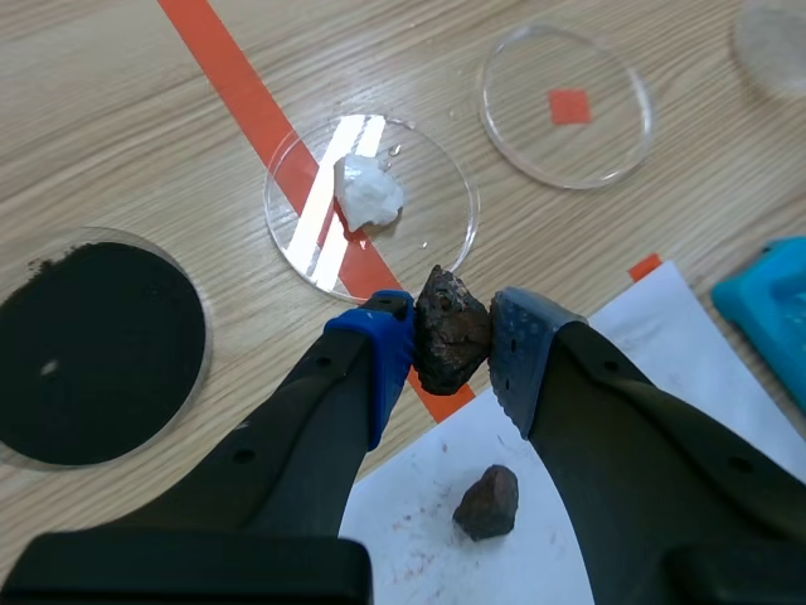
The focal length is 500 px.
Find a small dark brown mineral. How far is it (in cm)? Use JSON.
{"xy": [485, 513], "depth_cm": 18.0}
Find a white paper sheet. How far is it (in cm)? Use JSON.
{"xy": [401, 507], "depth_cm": 19.2}
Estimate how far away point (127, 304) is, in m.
0.193
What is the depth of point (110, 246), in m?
0.198
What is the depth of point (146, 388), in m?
0.185
